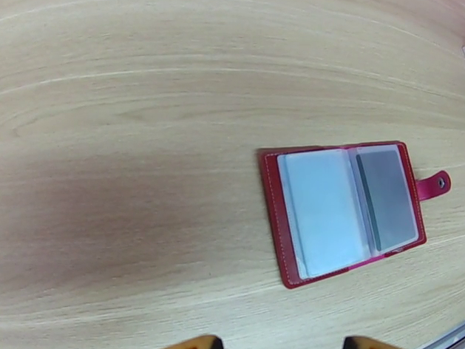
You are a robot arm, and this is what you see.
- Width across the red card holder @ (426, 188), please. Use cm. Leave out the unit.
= 10.2
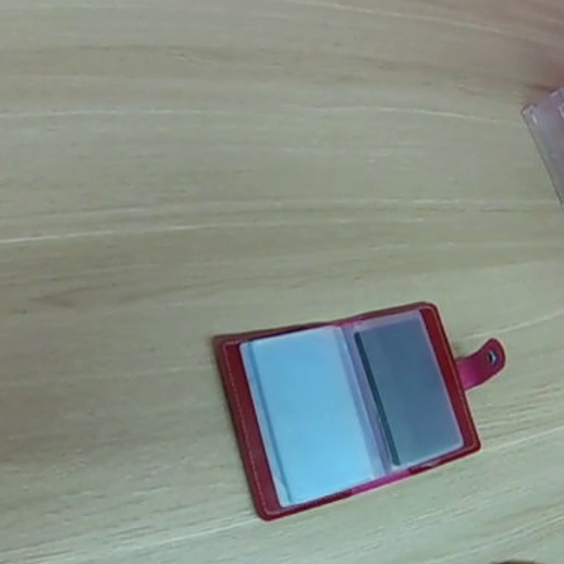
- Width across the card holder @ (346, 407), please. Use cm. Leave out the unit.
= 10.1
